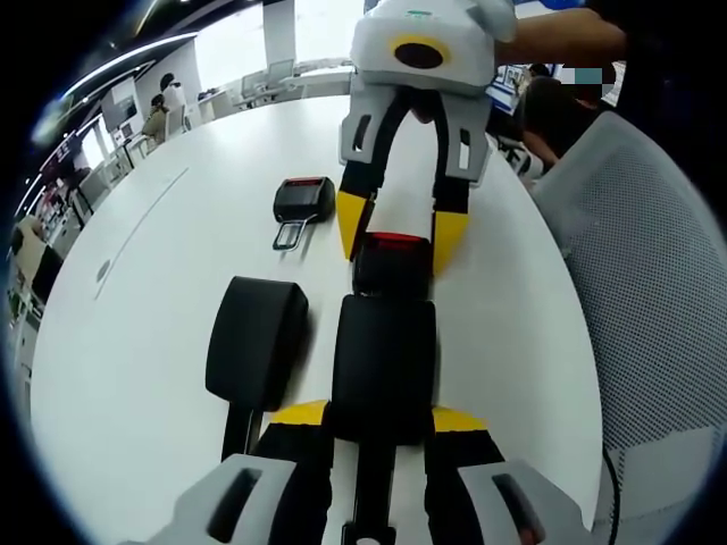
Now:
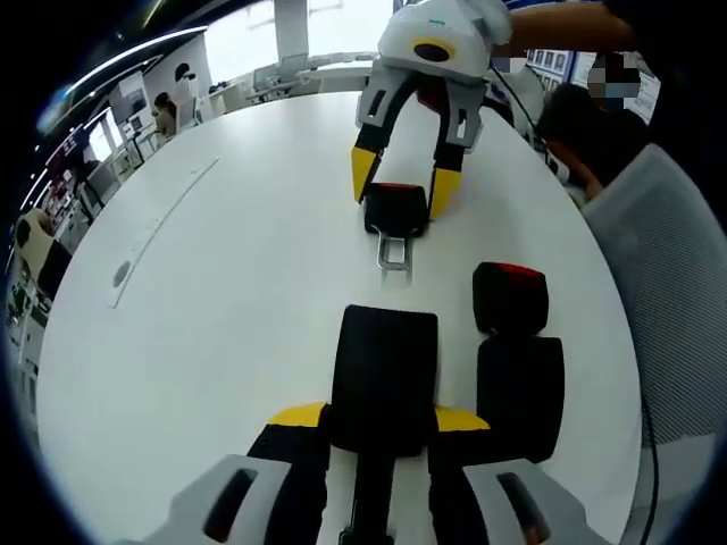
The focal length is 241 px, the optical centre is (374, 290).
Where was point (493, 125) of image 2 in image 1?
hidden
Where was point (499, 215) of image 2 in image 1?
[417, 195]
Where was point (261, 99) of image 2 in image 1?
[249, 105]
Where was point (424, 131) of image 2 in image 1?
hidden
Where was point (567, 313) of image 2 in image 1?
[486, 287]
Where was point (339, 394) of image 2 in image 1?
on the gripper
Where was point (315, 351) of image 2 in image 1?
hidden
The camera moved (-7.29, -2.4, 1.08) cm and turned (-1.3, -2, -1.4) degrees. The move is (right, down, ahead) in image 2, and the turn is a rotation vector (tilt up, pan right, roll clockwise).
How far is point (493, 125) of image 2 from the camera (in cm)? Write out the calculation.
Match in image 1: hidden, so can't triangulate
Depth by eye ≈ 38.3 cm
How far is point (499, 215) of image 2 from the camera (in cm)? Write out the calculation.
Match in image 1: (417, 195)
Lens distortion: too large to triangulate
Depth by eye ≈ 21.4 cm
